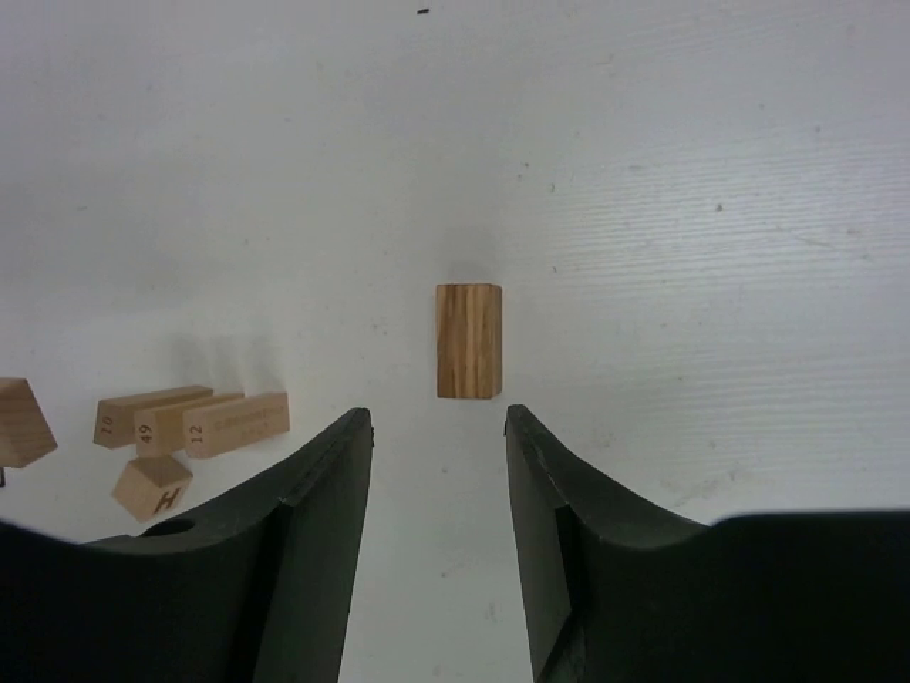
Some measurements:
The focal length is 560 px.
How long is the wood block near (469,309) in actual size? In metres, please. It measures roughly 0.06 metres.
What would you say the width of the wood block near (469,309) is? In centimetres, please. Close to 3 centimetres.
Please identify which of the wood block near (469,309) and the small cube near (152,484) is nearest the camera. the wood block
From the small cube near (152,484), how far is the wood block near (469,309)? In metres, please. 0.24 metres or so.
